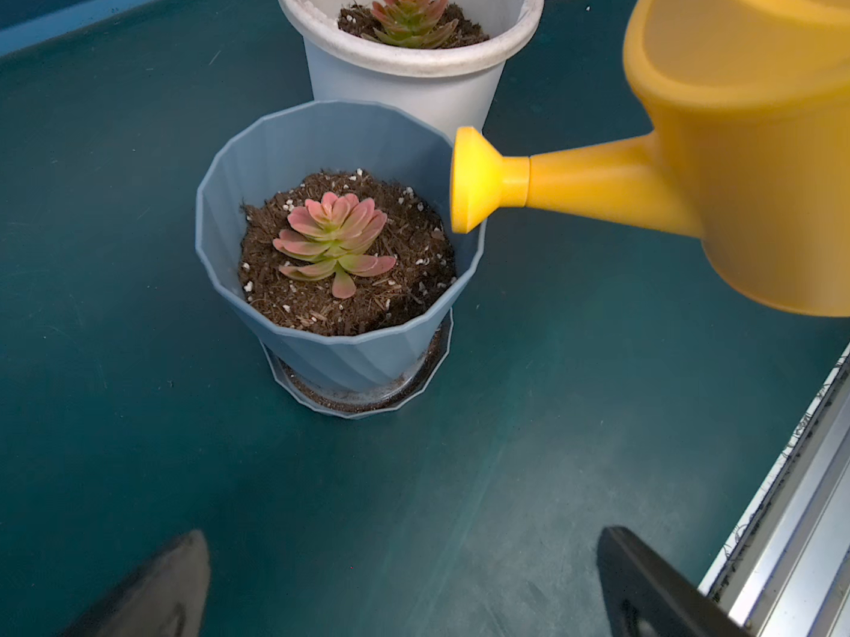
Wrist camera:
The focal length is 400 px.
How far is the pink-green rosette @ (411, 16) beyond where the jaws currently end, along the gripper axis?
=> 259 mm from the fingertips.
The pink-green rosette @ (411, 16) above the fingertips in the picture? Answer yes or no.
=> Yes.
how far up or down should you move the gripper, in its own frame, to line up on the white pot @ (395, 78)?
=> It's 91 mm up in the gripper's frame.
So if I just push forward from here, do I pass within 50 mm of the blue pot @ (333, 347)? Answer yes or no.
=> Yes
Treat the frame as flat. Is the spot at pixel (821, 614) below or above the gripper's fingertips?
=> The spot at pixel (821, 614) appears below the gripper's fingertips in the frame.
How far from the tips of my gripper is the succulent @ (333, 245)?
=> Close to 145 mm.
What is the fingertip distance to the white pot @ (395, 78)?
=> I estimate 211 mm.
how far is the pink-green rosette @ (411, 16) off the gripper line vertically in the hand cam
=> Looks like 126 mm up.
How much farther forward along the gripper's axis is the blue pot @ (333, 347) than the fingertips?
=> 79 mm or so.
